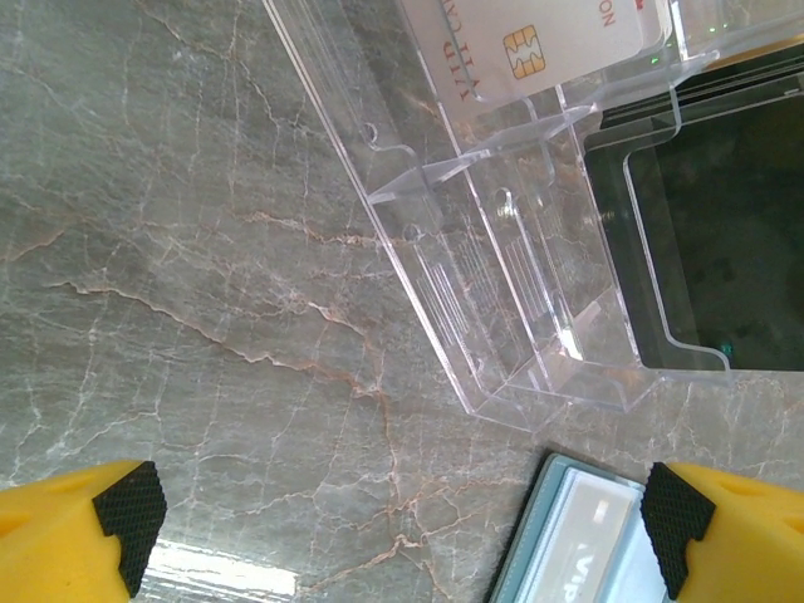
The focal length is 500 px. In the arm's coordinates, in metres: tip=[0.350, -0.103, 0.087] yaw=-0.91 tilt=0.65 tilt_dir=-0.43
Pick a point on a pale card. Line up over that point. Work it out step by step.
Pale card: pixel (602, 544)
Going straight down, the gripper lands at: (270, 380)
Gap right in the image ≈ 0.161 m
Gap up in the image ≈ -0.116 m
Image right, in the arm's axes = (cos(yaw), sin(yaw)) = (cos(-0.91), sin(-0.91)) = (0.614, -0.790)
Image up, in the arm's axes = (-sin(yaw), cos(yaw)) = (0.790, 0.614)
Move = gap right × image right + gap up × image up = 0.161 × (0.614, -0.790) + (-0.116) × (0.790, 0.614) = (0.007, -0.198) m
Target = tip + move = (0.350, -0.103) + (0.007, -0.198) = (0.357, -0.301) m
Distance to move = √(0.007² + (-0.198)²) = 0.198 m
Lined up before the move (within 0.02 m)? 0.198 ≥ 0.02, so no
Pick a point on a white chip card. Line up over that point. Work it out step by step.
White chip card: pixel (540, 43)
Going straight down, the gripper lands at: (270, 380)
Gap right in the image ≈ 0.057 m
Gap up in the image ≈ 0.093 m
Image right, in the arm's axes = (cos(yaw), sin(yaw)) = (cos(-0.91), sin(-0.91)) = (0.614, -0.790)
Image up, in the arm's axes = (-sin(yaw), cos(yaw)) = (0.790, 0.614)
Move = gap right × image right + gap up × image up = 0.057 × (0.614, -0.790) + 0.093 × (0.790, 0.614) = (0.108, 0.012) m
Target = tip + move = (0.350, -0.103) + (0.108, 0.012) = (0.458, -0.091) m
Distance to move = √(0.108² + 0.012²) = 0.109 m
Lined up before the move (within 0.02 m)? 0.109 ≥ 0.02, so no
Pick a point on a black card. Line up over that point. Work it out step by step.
Black card: pixel (722, 240)
Going straight down, the gripper lands at: (270, 380)
Gap right in the image ≈ 0.109 m
Gap up in the image ≈ 0.042 m
Image right, in the arm's axes = (cos(yaw), sin(yaw)) = (cos(-0.91), sin(-0.91)) = (0.614, -0.790)
Image up, in the arm's axes = (-sin(yaw), cos(yaw)) = (0.790, 0.614)
Move = gap right × image right + gap up × image up = 0.109 × (0.614, -0.790) + 0.042 × (0.790, 0.614) = (0.100, -0.060) m
Target = tip + move = (0.350, -0.103) + (0.100, -0.060) = (0.450, -0.163) m
Distance to move = √(0.100² + (-0.060)²) = 0.117 m
Lined up before the move (within 0.02 m)? 0.117 ≥ 0.02, so no
